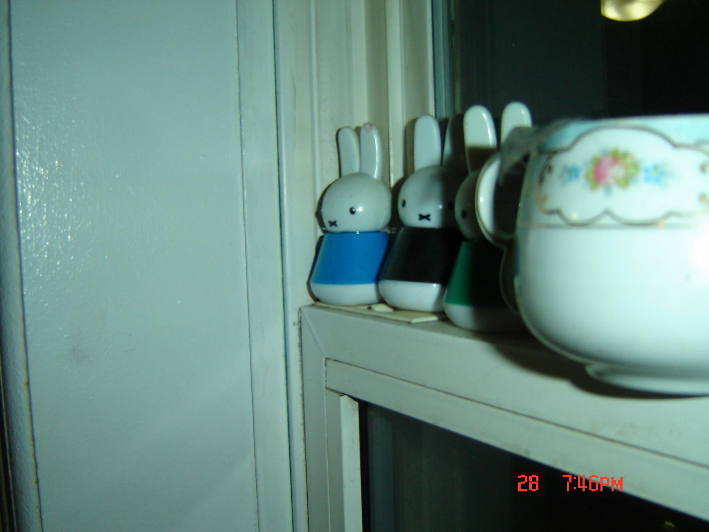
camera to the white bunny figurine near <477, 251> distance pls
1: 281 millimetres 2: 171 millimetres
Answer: 1
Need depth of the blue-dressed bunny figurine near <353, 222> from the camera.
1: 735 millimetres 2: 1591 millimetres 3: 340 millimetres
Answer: 3
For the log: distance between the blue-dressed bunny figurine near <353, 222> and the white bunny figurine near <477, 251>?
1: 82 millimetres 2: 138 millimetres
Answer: 1
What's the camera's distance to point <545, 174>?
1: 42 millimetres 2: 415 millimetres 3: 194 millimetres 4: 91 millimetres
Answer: 3
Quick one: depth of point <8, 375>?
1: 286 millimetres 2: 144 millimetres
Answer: 1
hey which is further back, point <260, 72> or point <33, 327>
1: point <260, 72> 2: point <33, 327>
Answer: 1
